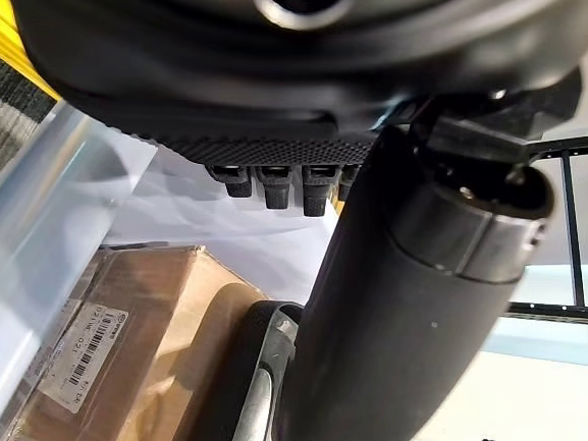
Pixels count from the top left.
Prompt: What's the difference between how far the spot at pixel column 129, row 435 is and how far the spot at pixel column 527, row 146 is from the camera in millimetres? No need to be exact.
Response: 103 mm

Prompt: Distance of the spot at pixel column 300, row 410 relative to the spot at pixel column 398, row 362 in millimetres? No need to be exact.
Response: 29 mm

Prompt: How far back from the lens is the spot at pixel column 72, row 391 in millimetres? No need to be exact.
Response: 172 mm

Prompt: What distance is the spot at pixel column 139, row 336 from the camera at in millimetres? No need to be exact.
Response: 176 mm

